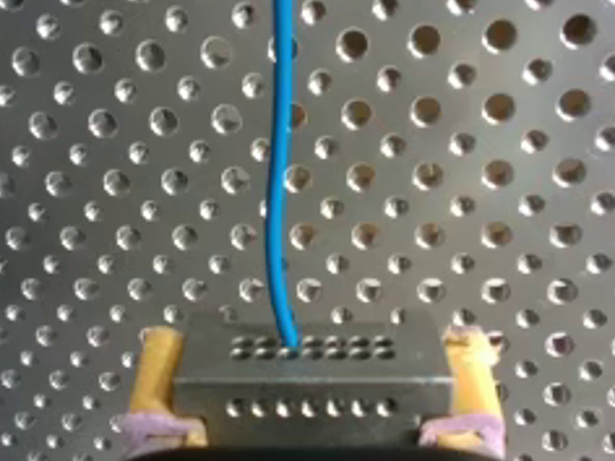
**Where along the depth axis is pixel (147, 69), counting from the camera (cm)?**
23.5 cm

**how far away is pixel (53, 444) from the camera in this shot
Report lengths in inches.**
12.3 in

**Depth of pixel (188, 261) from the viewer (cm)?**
26.3 cm

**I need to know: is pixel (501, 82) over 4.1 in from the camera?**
yep

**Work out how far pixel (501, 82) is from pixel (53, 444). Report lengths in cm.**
22.1 cm

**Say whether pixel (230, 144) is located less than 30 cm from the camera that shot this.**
yep

